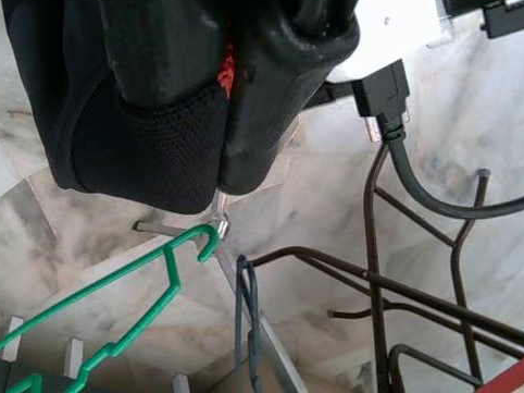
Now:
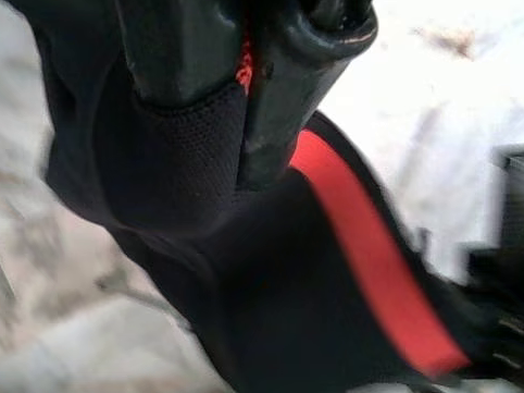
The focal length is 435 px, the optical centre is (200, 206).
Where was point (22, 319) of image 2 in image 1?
[64, 260]
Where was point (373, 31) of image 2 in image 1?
on the gripper
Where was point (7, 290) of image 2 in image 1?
[48, 230]
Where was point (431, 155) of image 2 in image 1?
[487, 81]
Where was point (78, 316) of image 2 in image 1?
[117, 257]
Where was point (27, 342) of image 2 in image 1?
[71, 282]
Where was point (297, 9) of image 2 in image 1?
on the gripper
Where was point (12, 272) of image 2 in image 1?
[51, 212]
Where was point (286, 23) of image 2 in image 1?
on the gripper
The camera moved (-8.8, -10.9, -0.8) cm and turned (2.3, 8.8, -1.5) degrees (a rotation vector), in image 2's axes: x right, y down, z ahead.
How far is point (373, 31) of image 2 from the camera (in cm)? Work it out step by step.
Same point in image 1: it moves with the camera, so can't triangulate
Depth ≈ 6.2 cm
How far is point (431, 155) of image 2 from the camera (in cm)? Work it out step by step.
Same point in image 1: (487, 81)
Lens distortion: small
Without the rotation = (487, 81) rotated by (-2.3, -8.8, 1.5) degrees = (400, 115)
Parallax in y = 115 - 155 = -40 px
Pixels from centre = 115 - 206 = -91 px
Depth = (focal length × move down - pixels from centre × move ahead) / parallax = (435 × (-10.9) - (-91) × (-0.8)) / (-40) = (-4741.5 - 72.8) / (-40) = -4814.3 / (-40) = 120.4 cm
